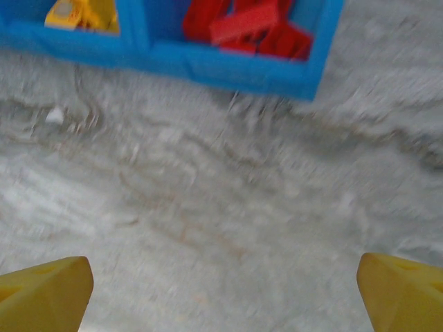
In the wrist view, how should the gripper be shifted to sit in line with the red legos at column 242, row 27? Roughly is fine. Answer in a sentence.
For a straight-on approach to the red legos at column 242, row 27, shift the end effector 0.02 m right and 0.08 m up.

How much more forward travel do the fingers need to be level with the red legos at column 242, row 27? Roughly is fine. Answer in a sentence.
Depth-wise, along the approach, the red legos at column 242, row 27 lies in front of the fingers by 0.21 m.

